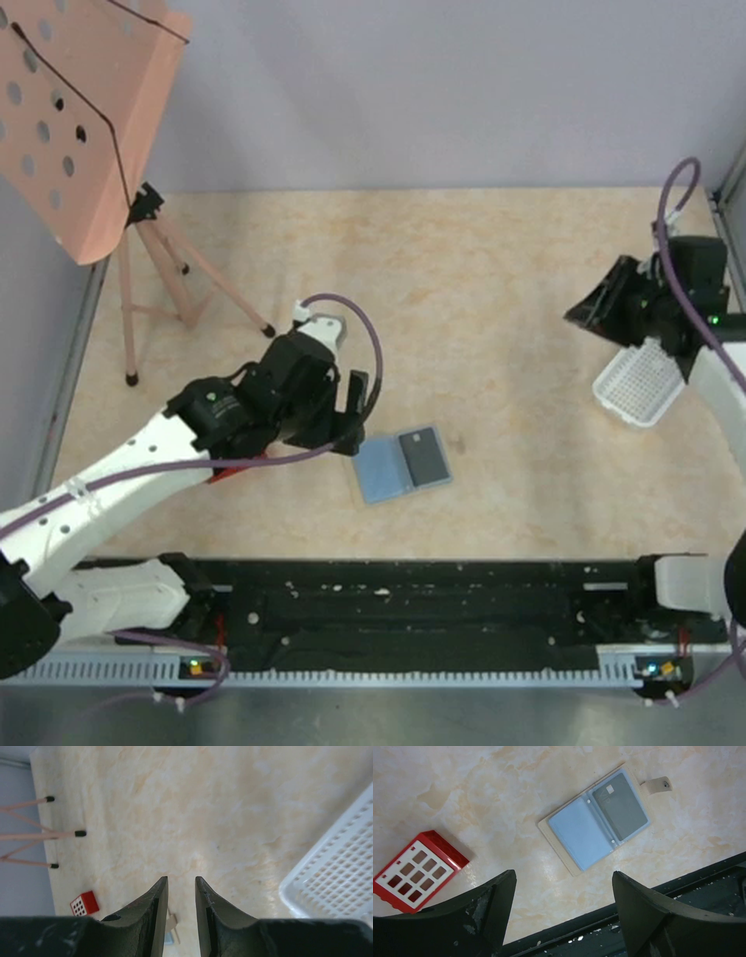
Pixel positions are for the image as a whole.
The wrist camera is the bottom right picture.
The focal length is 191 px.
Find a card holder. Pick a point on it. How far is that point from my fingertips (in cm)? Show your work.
Where the fingertips would meet: at (562, 876), depth ~ 14.9 cm
Card holder: at (579, 834), depth ~ 27.8 cm
Forward = object depth - fingertip depth = 27.8 - 14.9 = 12.9 cm
Right of the fingertips ~ 2.5 cm
Down from the fingertips ~ -4.5 cm
Total distance = sqrt(forward**2 + right**2 + down**2) = sqrt(12.9**2 + 2.5**2 + (-4.5)**2) = 13.9 cm
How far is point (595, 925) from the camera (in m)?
0.329
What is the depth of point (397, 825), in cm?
24.7
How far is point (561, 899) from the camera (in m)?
0.306
